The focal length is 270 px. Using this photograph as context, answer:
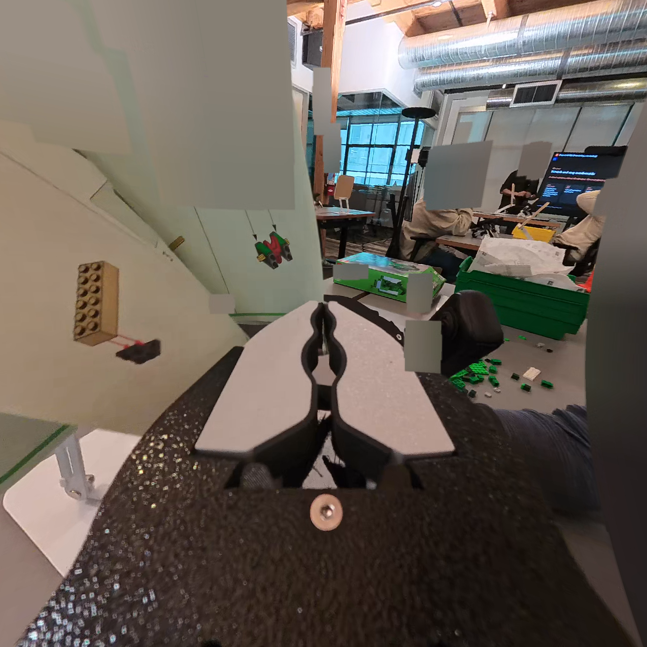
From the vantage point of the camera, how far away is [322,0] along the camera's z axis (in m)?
3.10

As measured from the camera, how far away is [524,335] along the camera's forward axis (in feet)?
2.26

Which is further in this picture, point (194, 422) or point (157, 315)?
point (157, 315)

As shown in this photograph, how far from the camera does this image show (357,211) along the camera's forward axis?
129.52 inches

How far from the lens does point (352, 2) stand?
3.63 meters

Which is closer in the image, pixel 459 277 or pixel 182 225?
pixel 182 225

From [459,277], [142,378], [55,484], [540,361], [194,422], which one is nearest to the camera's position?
[194,422]

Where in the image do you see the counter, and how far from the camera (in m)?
(546, 395), 0.475 m

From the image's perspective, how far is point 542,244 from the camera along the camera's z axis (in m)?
0.77

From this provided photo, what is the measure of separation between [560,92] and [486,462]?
24.717 feet

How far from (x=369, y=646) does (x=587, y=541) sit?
0.39m

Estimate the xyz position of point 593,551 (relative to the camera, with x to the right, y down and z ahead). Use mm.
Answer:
(260, 220, 261)

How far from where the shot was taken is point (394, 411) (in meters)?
0.07

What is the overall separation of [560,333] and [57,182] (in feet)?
2.93

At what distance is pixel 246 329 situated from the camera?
145 mm

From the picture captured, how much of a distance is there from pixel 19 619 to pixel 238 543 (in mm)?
297

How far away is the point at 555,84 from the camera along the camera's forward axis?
4.68 m

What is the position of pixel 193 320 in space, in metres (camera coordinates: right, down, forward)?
(-0.055, -0.001, 0.116)
